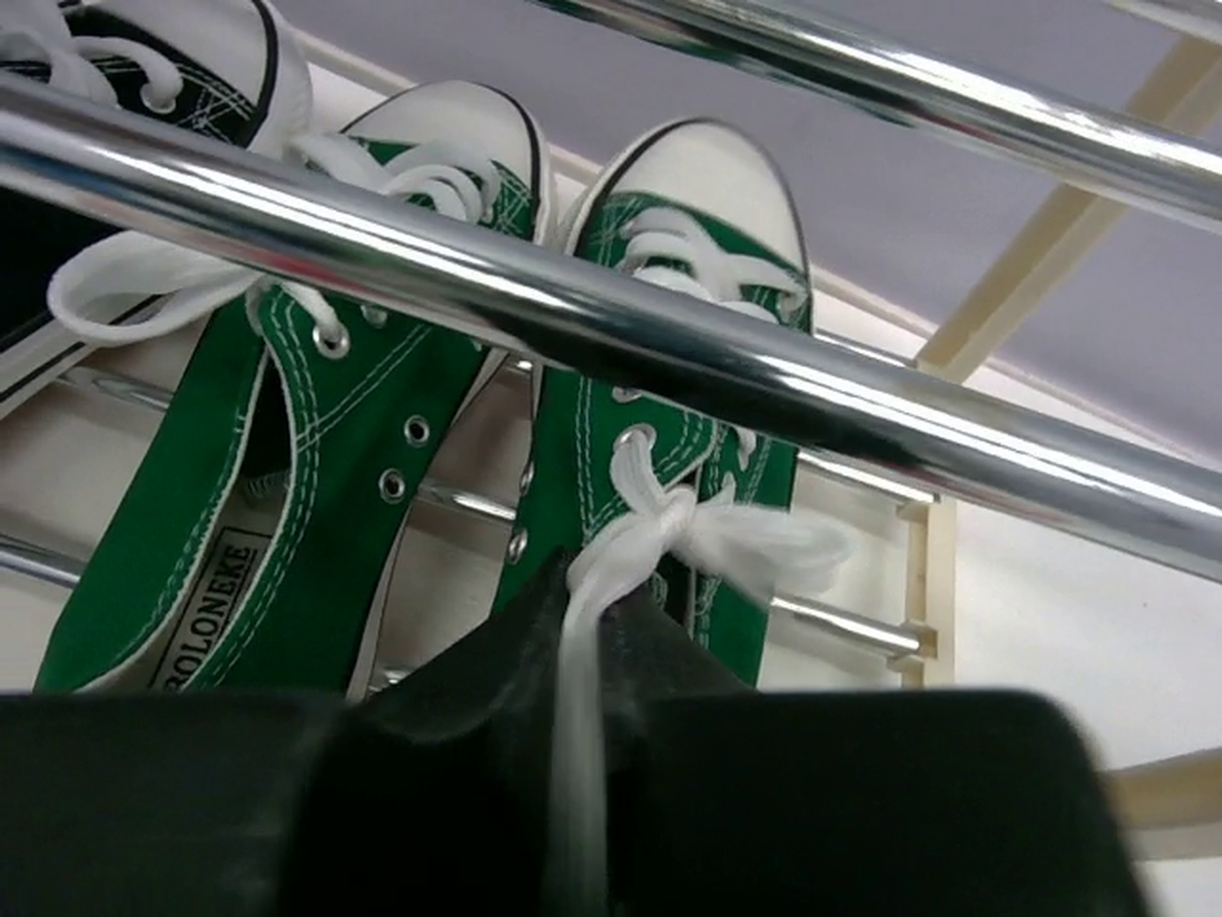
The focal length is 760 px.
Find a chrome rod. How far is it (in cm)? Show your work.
Position in the image: (573, 306)
Edges: (595, 374), (626, 278)
Size in the image = √((626 − 595)² + (374 − 278)²) = 101 px
Actual size ≈ 1.1 cm
Distance = focal length × actual size / size in the image = 760 × 1.1 / 101 = 8.3 cm
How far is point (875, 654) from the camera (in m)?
0.263
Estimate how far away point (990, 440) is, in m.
0.078
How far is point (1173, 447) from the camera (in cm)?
35.8
